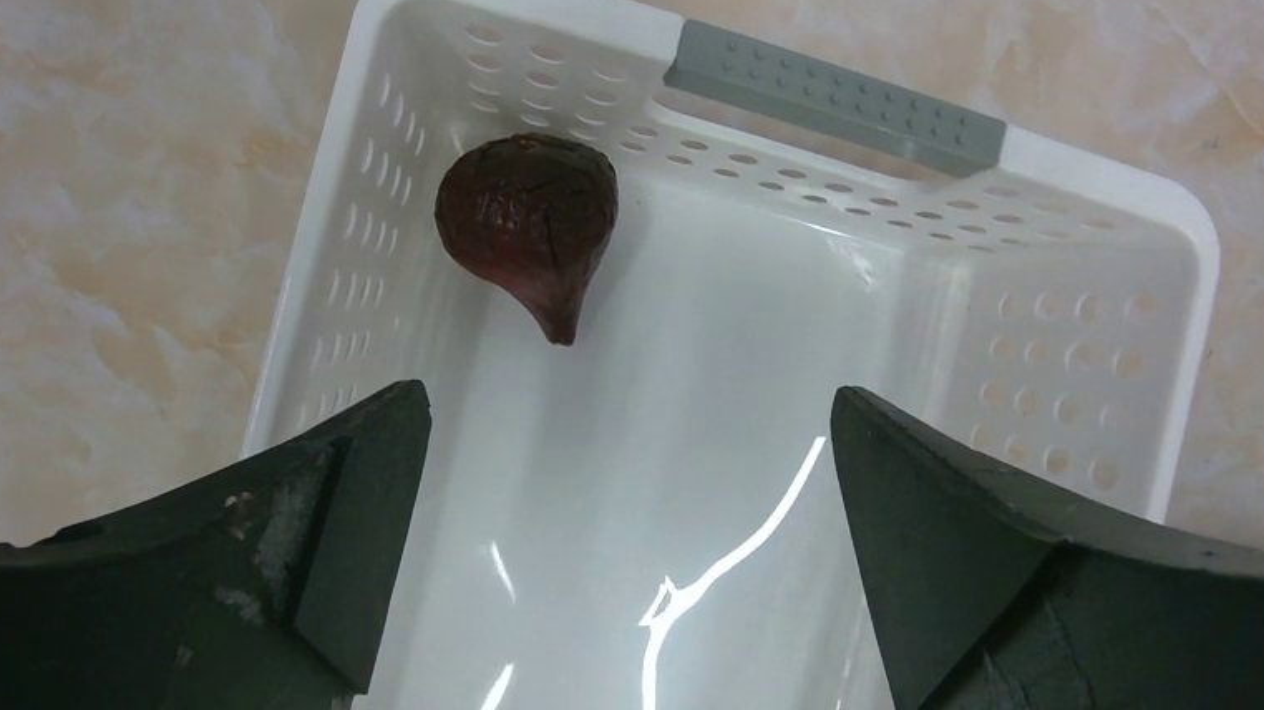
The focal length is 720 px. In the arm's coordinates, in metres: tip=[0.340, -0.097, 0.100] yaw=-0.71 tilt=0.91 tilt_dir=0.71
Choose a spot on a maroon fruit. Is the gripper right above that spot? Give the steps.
Maroon fruit: at (526, 196)
Going straight down, the gripper lands at: (574, 378)
Error right in the picture ≈ -0.019 m
Error up in the picture ≈ 0.050 m
Picture right, in the arm's axes = (cos(yaw), sin(yaw)) = (cos(-0.71), sin(-0.71)) = (0.758, -0.652)
Picture up, in the arm's axes = (-sin(yaw), cos(yaw)) = (0.652, 0.758)
Move = error right × picture right + error up × picture up = -0.019 × (0.758, -0.652) + 0.050 × (0.652, 0.758) = (0.018, 0.050) m
Goal = tip + move = (0.340, -0.097) + (0.018, 0.050) = (0.358, -0.047) m
Length of the move = √(0.018² + 0.050²) = 0.053 m
Lined up (within 0.02 m)? 0.053 ≥ 0.02, so no
